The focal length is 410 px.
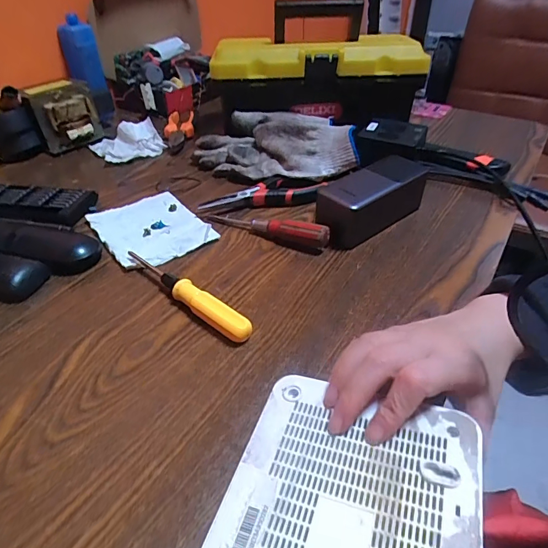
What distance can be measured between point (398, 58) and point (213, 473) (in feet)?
1.754

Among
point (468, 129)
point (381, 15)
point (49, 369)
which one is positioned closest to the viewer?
point (49, 369)

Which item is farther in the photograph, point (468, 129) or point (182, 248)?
point (468, 129)

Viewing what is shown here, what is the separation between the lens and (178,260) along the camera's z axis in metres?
0.406

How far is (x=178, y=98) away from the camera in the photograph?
673 mm

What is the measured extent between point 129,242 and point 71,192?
0.122m

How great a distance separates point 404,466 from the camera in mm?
211

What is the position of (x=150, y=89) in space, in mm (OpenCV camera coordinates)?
(-201, -301, 665)

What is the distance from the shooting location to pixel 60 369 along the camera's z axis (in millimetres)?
308

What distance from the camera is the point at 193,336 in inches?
13.14

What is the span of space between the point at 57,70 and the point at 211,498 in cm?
77.9

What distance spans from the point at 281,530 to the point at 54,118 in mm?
588

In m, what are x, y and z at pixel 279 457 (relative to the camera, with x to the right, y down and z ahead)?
(0.003, 0.100, 0.222)

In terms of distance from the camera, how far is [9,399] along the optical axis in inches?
11.38

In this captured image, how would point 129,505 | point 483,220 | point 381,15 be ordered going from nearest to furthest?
point 129,505 → point 483,220 → point 381,15

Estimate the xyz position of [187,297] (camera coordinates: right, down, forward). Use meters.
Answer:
(-0.073, 0.020, 0.344)

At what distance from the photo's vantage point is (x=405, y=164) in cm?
46.6

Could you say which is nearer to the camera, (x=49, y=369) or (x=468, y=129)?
(x=49, y=369)

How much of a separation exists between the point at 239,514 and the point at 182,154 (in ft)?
1.629

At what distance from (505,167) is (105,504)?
0.550m

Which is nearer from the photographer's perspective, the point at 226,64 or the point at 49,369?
the point at 49,369

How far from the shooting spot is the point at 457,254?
0.413 meters

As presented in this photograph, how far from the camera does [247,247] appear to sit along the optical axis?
16.79 inches
